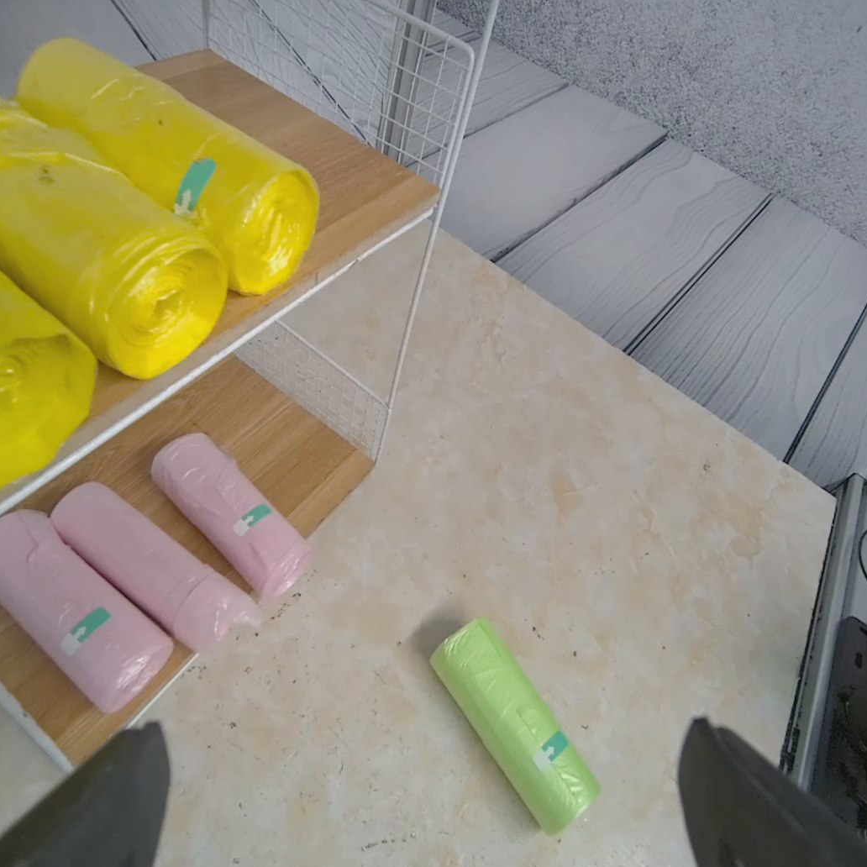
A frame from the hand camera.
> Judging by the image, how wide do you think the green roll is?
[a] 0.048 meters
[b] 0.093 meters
a
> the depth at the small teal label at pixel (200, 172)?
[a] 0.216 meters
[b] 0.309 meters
a
